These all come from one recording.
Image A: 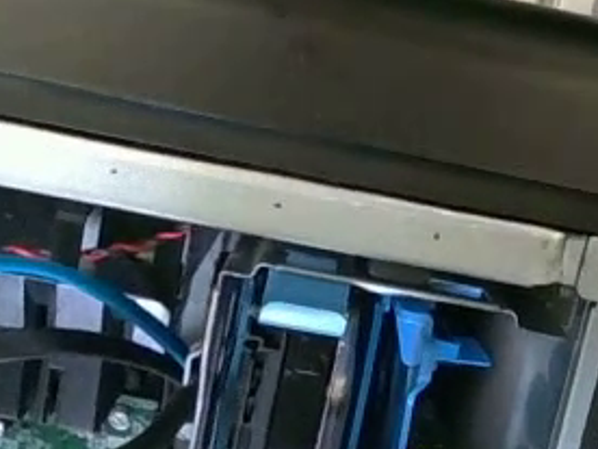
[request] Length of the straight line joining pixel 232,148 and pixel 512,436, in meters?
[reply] 0.102 metres
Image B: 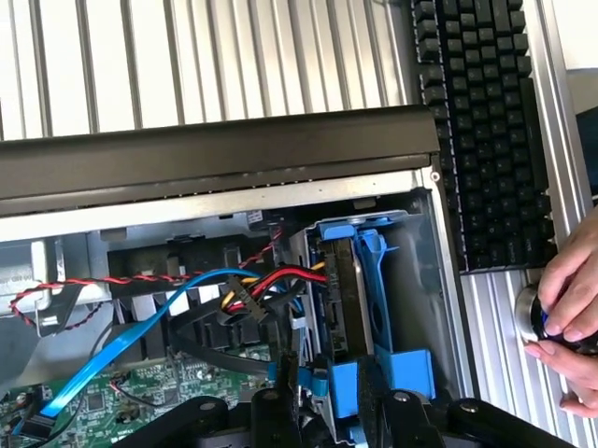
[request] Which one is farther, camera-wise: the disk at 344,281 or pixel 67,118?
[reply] Pixel 67,118
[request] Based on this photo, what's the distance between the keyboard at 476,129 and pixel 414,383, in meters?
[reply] 0.261 metres
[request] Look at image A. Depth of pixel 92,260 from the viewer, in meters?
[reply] 0.214 metres
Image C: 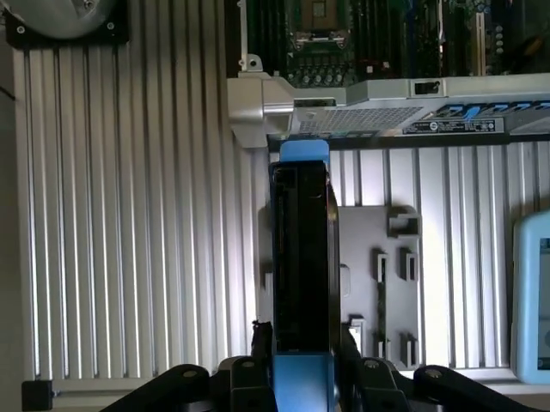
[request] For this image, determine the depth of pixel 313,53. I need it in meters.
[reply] 0.430 metres
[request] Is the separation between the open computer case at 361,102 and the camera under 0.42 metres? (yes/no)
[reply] Yes
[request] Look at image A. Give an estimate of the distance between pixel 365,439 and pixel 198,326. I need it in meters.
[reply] 0.052 metres
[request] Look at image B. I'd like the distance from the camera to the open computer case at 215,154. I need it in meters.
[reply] 0.176 metres
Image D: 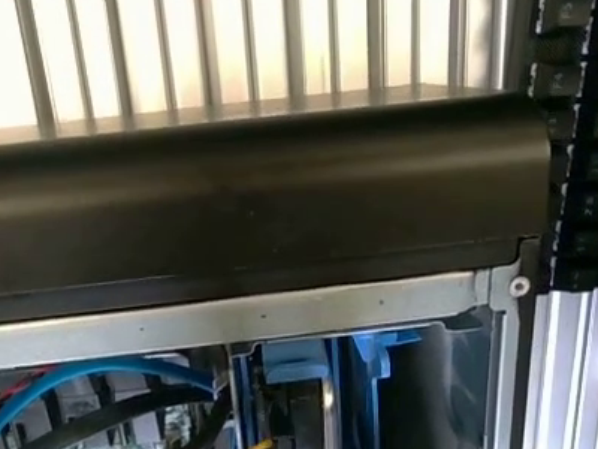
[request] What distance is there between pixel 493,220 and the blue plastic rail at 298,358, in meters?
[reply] 0.059 metres
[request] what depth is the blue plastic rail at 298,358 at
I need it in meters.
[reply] 0.153 metres
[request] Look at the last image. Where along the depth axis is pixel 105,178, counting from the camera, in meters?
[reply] 0.125 metres
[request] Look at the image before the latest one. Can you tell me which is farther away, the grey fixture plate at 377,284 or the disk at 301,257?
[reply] The grey fixture plate
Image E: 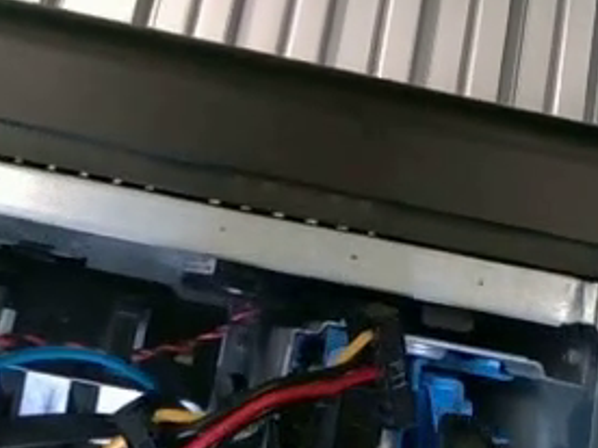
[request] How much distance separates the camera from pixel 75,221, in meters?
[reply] 0.178 metres
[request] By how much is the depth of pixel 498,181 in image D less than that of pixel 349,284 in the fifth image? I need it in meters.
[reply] 0.046 metres
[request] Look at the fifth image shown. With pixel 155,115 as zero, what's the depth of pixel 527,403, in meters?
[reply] 0.045 metres
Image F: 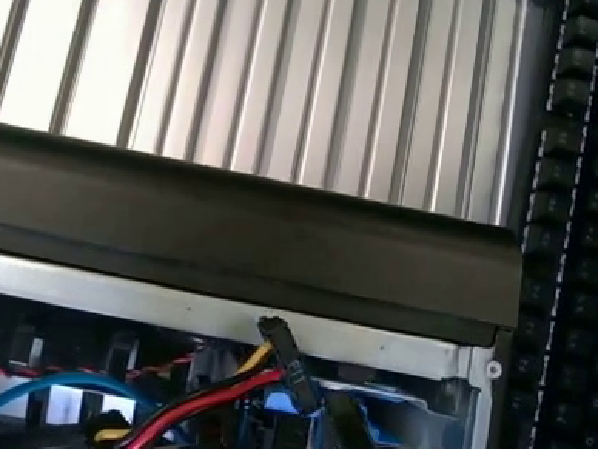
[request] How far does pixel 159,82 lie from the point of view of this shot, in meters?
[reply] 0.347 metres
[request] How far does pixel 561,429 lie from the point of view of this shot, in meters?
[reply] 0.333 metres
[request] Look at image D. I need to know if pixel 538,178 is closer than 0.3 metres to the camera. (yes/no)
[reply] Yes
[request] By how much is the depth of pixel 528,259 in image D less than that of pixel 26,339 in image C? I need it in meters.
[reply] 0.310 metres
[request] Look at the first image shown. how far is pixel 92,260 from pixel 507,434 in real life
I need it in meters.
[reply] 0.109 metres
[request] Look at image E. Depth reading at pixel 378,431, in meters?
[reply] 0.197 metres
